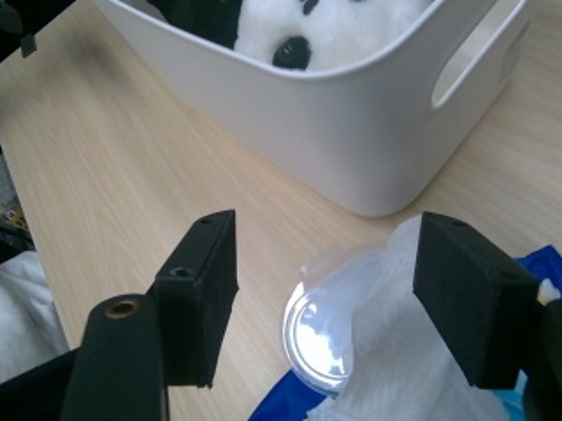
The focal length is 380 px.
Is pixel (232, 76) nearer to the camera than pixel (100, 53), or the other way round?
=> pixel (232, 76)
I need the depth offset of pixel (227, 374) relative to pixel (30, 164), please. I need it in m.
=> -0.168m
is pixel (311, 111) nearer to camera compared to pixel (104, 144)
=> yes
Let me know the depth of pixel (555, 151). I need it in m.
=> 0.234m
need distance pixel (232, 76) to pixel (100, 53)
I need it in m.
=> 0.379m
